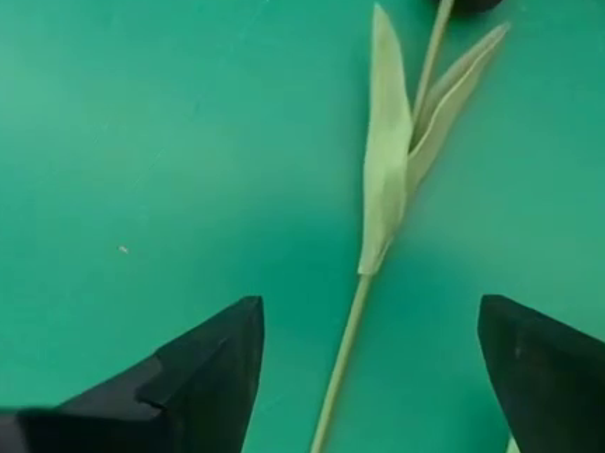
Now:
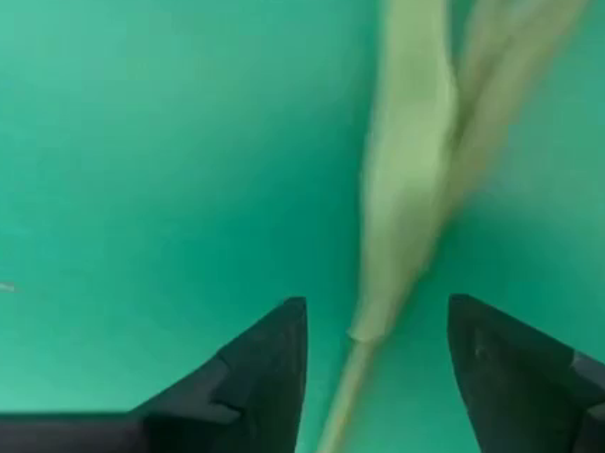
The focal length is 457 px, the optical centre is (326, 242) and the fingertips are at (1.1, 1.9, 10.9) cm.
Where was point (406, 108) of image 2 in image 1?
[384, 126]
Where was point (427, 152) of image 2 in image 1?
[399, 151]
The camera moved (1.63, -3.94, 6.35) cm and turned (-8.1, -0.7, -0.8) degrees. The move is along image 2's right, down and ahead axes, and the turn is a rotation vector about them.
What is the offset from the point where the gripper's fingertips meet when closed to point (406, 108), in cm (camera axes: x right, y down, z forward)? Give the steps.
In image 1: (384, 126)
Lens distortion: small
Corrected for the turn = (384, 126) rotated by (8.1, 0.7, 0.8) degrees = (395, 55)
Shift in y = 55 − 108 = -53 px
Pixels from centre = 55 − 242 = -187 px
Depth = (focal length × move down − pixels from centre × move ahead) / shift = (457 × (-3.94) − (-187) × 6.35) / (-53) = (-1800.58 − (-1187.45)) / (-53) = -613.13 / (-53) = 11.6 cm
Right of the camera = (x − centre x) × depth / focal length = (406 − 326) × 11.6 / 457 = 2.0 cm
Down from the camera = (y − centre y) × depth / focal length = (108 − 242) × 11.6 / 457 = -3.4 cm
Offset = (right, down, depth) − fingertips = (2.0, -3.4, 11.6) − (1.1, 1.9, 10.9) = (0.9, -5.3, 0.7) cm
Between the fingers? no
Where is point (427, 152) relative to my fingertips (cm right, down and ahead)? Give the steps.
In image 1: (399, 151)
Lens distortion: small
Corrected for the turn = (399, 151) rotated by (8.1, 0.7, 0.8) degrees = (410, 82)
Shift in y = 82 − 152 = -70 px
Pixels from centre = 82 − 242 = -160 px
Depth = (focal length × move down − pixels from centre × move ahead) / shift = (457 × (-3.94) − (-160) × 6.35) / (-70) = (-1800.58 − (-1016)) / (-70) = -784.58 / (-70) = 11.2 cm
Right of the camera = (x − centre x) × depth / focal length = (427 − 326) × 11.2 / 457 = 2.5 cm
Down from the camera = (y − centre y) × depth / focal length = (152 − 242) × 11.2 / 457 = -2.2 cm
Offset = (right, down, depth) − fingertips = (2.5, -2.2, 11.2) − (1.1, 1.9, 10.9) = (1.4, -4.1, 0.3) cm
Between the fingers? no
